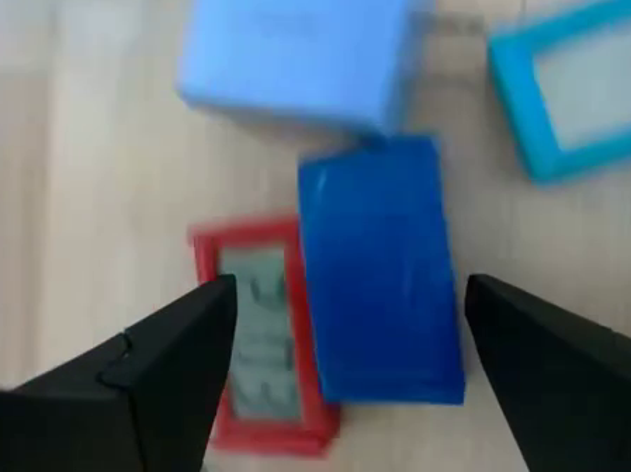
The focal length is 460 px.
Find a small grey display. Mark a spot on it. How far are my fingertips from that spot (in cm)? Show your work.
Where the fingertips would meet: at (360, 293), depth ≈ 10.9 cm
Small grey display: at (263, 382), depth ≈ 12.7 cm
Ahead = object depth - fingertip depth = 12.7 - 10.9 = 1.8 cm
Right of the fingertips ≈ -2.5 cm
Down from the fingertips ≈ 2.8 cm
Straight-line distance = √(ahead² + right² + down²) = √(1.8² + (-2.5)² + 2.8²) = 4.2 cm
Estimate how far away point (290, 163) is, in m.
0.14
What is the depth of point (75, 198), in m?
0.17
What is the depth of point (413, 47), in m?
0.12
